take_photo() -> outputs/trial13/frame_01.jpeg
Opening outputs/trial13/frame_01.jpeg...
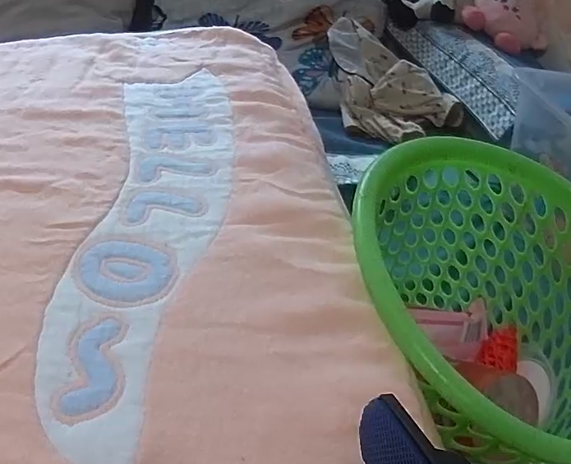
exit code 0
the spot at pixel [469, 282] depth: 46.4 cm
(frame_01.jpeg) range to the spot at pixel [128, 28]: 116.0 cm
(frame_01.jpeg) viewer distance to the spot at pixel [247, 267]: 27.8 cm
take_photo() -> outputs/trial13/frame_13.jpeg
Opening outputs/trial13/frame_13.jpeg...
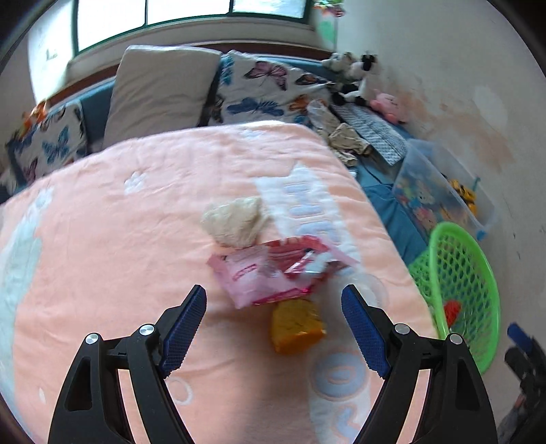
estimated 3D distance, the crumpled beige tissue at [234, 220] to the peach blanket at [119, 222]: 16.3 cm
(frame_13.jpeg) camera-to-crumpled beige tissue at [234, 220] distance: 18.2 cm
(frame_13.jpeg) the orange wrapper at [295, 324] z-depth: 15.4 cm
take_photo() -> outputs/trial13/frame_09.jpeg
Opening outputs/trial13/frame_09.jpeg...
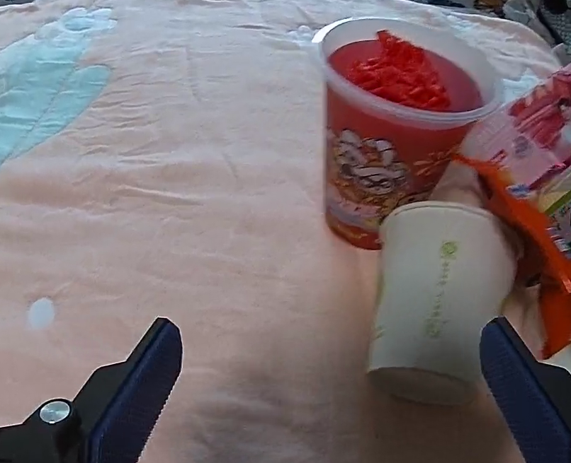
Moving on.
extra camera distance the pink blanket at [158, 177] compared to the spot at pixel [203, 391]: 8.0 cm
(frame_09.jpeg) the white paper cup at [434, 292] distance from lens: 17.7 cm
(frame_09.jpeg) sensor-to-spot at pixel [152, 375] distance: 9.8 cm
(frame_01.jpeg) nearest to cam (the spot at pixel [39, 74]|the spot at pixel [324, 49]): The spot at pixel [39, 74]
